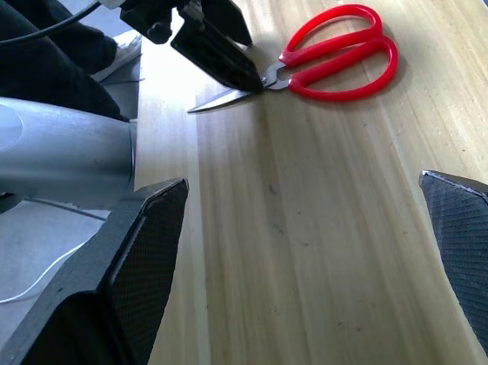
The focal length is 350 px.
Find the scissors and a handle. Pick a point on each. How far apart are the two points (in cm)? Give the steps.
Scissors: pixel (371, 42), depth ≈ 25.3 cm
Handle: pixel (292, 57), depth ≈ 26.6 cm
Gap across the image ≈ 5.8 cm
Depth gap = 26.6 - 25.3 = 1.3 cm
Total distance = √(gap across the image² + depth gap²) = √(5.8² + 1.3²) = 5.9 cm
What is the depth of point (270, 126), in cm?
24.7
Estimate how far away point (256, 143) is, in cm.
24.3
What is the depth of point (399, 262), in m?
0.188
